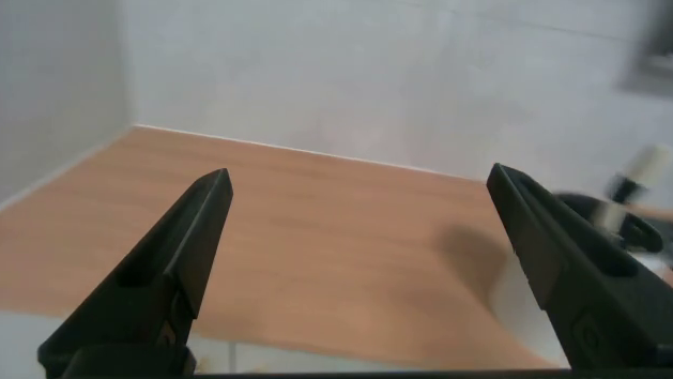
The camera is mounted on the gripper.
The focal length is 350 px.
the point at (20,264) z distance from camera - 47.8 centimeters
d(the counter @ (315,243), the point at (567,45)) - 74.7 centimeters
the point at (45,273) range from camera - 47.2 centimeters
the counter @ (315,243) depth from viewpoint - 62.3 centimeters
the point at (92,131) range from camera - 77.3 centimeters
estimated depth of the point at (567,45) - 79.8 centimeters
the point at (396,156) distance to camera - 97.1 centimeters
